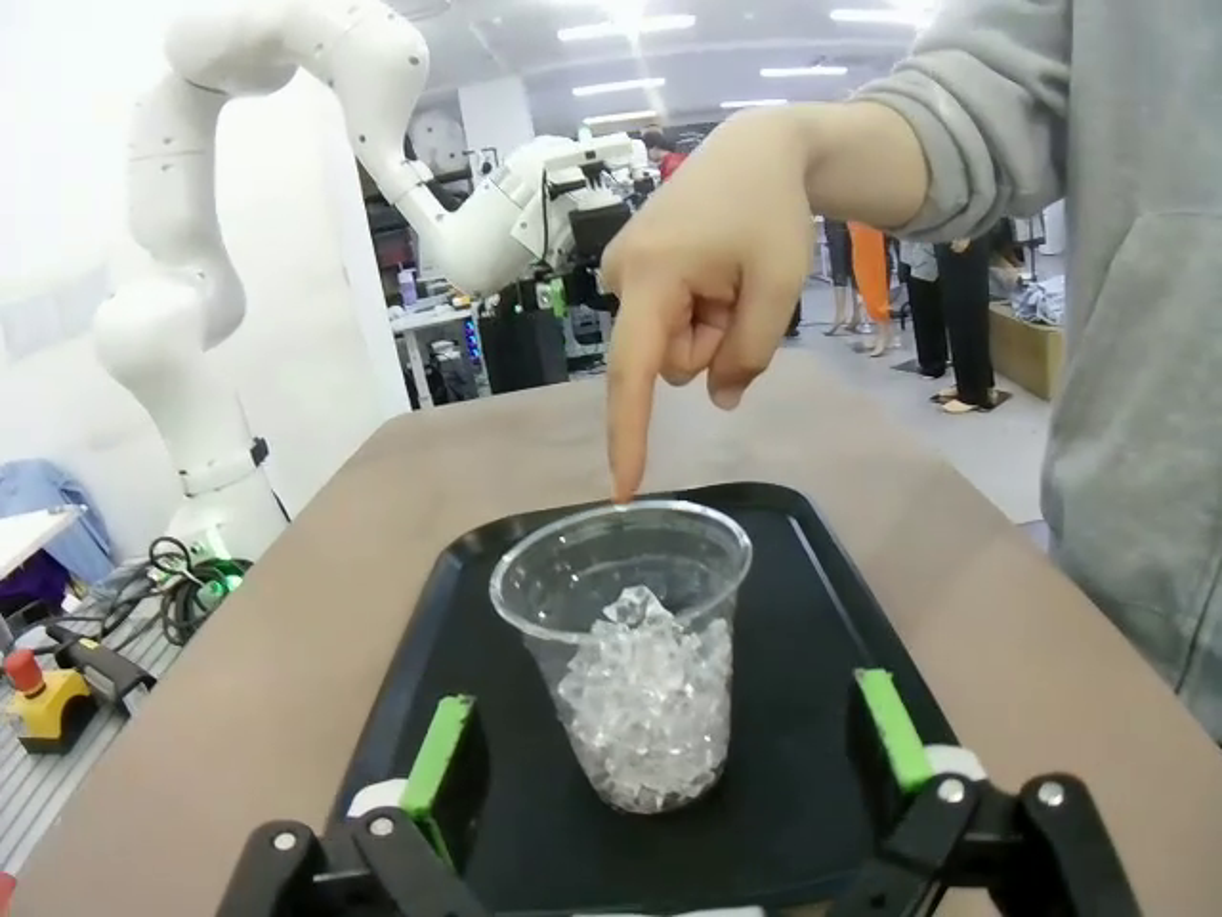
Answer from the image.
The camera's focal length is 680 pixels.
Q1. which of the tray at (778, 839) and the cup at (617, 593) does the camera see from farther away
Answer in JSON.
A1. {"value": "cup"}

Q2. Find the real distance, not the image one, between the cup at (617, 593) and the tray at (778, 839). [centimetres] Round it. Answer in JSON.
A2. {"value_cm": 12}

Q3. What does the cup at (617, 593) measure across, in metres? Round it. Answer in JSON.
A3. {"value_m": 0.07}

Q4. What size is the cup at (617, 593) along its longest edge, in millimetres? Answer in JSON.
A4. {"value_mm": 115}

